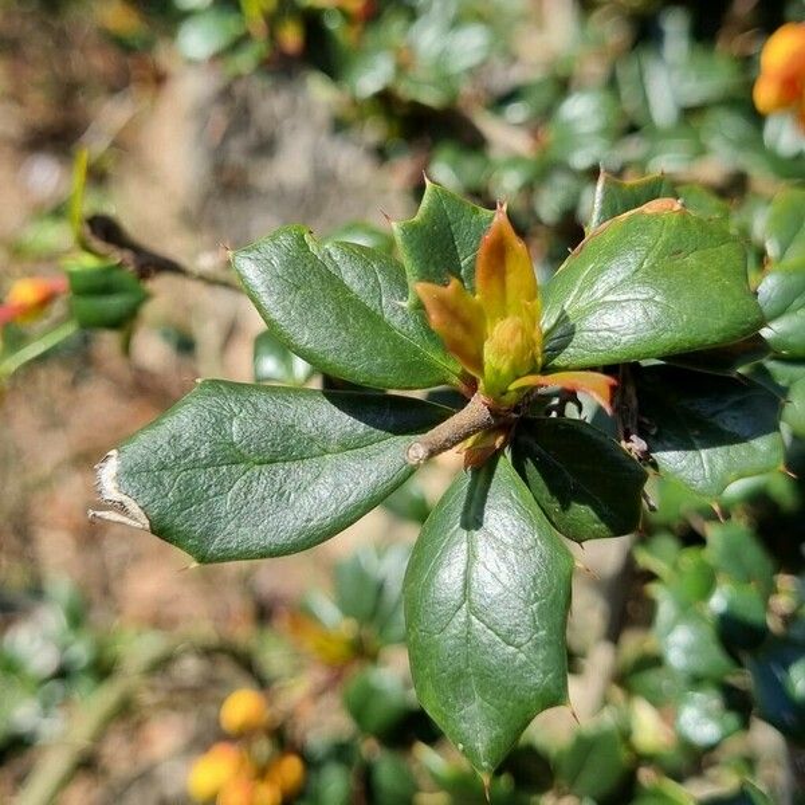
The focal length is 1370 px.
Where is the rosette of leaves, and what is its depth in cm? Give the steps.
Location: (502, 424)
Edge pixels: (105, 515), (760, 328)
Size in pixels = sqrt((760 - 105)^2 + (515 - 328)^2) = 681 px
True size ≈ 4.5 cm
Distance from the camera = focal length * true size / size in pixels = 1370 * 4.5 / 681 = 9.1 cm
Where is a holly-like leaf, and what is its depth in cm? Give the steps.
Location: (263, 467)
Edge pixels: (102, 494), (443, 416)
Size in pixels = sqrt((443 - 102)^2 + (494 - 416)^2) = 350 px
True size ≈ 2.3 cm
Distance from the camera = focal length * true size / size in pixels = 1370 * 2.3 / 350 = 9.0 cm
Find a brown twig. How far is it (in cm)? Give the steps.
Location: (144, 256)
Edge pixels: (83, 231), (238, 287)
Size in pixels = sqrt((238 - 83)^2 + (287 - 231)^2) = 165 px
True size ≈ 1.5 cm
Distance from the camera = focal length * true size / size in pixels = 1370 * 1.5 / 165 = 12.5 cm
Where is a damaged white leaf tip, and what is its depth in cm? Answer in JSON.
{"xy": [116, 497], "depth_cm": 8.8}
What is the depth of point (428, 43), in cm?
16.4
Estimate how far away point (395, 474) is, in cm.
9.2
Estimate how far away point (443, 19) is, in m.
0.17
